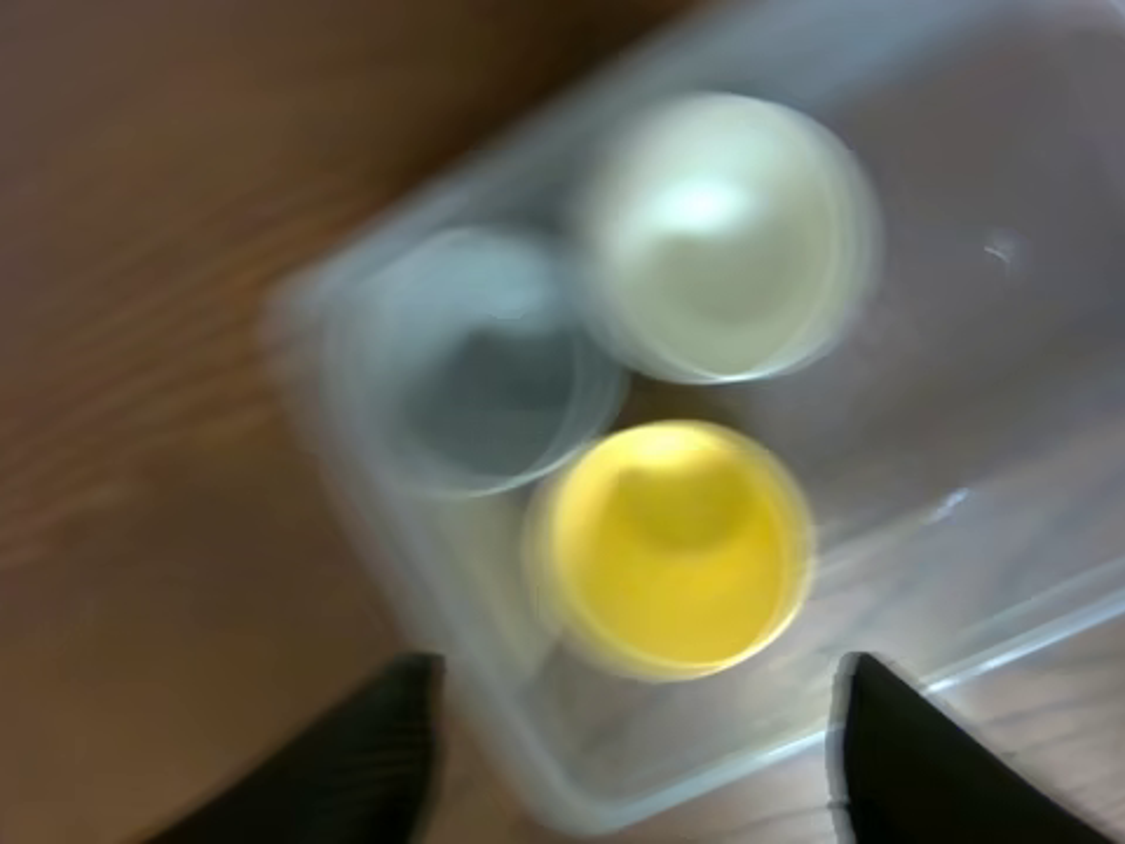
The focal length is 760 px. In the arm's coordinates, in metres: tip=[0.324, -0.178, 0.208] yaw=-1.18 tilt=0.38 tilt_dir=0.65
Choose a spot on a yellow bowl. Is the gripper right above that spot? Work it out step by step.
Yellow bowl: pixel (673, 519)
Spot straight below the gripper: (668, 484)
Gap right in the picture ≈ 0.001 m
Gap up in the picture ≈ -0.013 m
Picture right, in the arm's axes = (cos(yaw), sin(yaw)) = (cos(-1.18), sin(-1.18)) = (0.381, -0.925)
Picture up, in the arm's axes = (-sin(yaw), cos(yaw)) = (0.925, 0.381)
Move = gap right × picture right + gap up × picture up = 0.001 × (0.381, -0.925) + (-0.013) × (0.925, 0.381) = (-0.012, -0.006) m
Target = tip + move = (0.324, -0.178) + (-0.012, -0.006) = (0.312, -0.184) m
Distance to move = √((-0.012)² + (-0.006)²) = 0.013 m
Lined up (within 0.02 m)? 0.013 < 0.02, so yes
